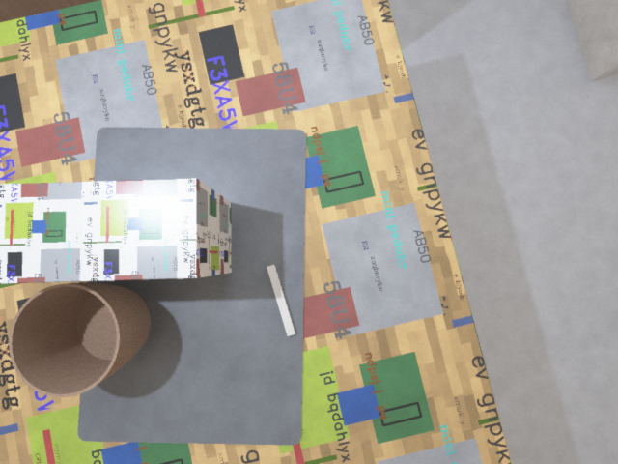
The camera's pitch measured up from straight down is 5°.
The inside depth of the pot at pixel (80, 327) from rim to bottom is 0.10 metres.
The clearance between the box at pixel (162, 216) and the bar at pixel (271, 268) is 0.05 metres.
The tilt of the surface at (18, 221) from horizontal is 0°.
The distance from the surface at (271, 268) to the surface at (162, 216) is 0.19 metres.
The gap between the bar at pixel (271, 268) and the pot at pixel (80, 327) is 0.19 metres.
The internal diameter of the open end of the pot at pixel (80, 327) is 0.13 metres.
